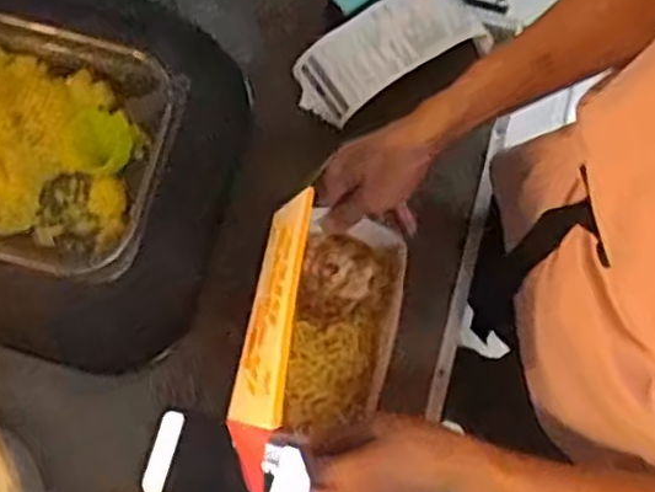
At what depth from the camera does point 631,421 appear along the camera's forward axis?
20.95 inches

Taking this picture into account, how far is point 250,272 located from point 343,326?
10.7 cm

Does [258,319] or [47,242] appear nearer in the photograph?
[258,319]

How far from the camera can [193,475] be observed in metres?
0.686

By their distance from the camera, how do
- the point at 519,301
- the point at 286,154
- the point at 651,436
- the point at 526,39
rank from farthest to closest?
the point at 286,154 → the point at 519,301 → the point at 526,39 → the point at 651,436

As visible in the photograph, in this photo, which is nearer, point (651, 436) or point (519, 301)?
point (651, 436)

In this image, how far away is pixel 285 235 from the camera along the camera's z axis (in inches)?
23.98

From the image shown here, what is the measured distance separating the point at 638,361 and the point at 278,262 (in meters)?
0.257

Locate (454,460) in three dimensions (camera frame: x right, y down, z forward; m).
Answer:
(0.089, 0.151, 0.569)

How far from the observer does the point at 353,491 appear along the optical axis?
58.7cm

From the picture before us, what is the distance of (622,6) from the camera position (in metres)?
0.552

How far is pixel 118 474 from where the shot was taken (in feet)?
2.206

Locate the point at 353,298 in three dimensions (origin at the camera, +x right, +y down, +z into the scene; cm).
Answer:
(2.2, 4.5, 70.0)

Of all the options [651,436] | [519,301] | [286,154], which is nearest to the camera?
[651,436]

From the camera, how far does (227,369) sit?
0.717m

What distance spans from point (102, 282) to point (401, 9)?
372 mm

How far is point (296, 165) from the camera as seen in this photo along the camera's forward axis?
30.14 inches

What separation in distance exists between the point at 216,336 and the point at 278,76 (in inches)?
10.08

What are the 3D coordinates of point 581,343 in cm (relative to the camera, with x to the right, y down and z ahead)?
(17.2, 6.6, 55.2)

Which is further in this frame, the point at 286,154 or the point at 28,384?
the point at 286,154

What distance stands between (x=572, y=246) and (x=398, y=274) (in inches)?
7.19

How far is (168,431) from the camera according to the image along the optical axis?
2.272 feet

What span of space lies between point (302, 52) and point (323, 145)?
93mm
